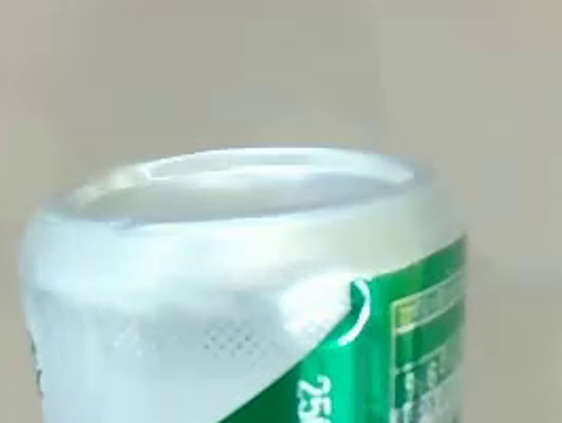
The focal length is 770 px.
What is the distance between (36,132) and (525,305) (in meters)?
0.171

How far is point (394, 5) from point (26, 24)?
125 mm

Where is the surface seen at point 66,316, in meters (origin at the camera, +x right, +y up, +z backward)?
(-0.022, -0.010, -0.075)

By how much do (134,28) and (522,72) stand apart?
124 mm

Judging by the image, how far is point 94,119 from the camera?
0.251 metres

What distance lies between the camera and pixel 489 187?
9.00 inches

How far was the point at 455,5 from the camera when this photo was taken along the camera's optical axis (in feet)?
0.749

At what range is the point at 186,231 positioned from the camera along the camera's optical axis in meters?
0.069

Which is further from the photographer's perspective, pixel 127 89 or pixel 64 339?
pixel 127 89

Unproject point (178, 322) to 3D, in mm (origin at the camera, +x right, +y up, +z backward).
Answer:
(-9, -10, -69)

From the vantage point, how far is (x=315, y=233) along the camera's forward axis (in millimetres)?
70

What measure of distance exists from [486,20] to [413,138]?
0.143ft

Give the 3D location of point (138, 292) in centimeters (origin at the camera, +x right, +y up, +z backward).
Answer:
(-1.3, -0.7, -7.0)

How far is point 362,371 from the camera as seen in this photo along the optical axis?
0.236 feet

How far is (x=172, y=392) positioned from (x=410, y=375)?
0.024 meters

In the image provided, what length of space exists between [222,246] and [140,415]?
0.019 m

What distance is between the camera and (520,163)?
22.6 cm

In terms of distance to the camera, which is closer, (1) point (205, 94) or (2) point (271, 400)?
(2) point (271, 400)

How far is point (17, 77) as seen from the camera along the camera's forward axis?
257mm

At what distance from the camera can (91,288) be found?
7.2 centimetres

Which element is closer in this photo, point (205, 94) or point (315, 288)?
point (315, 288)
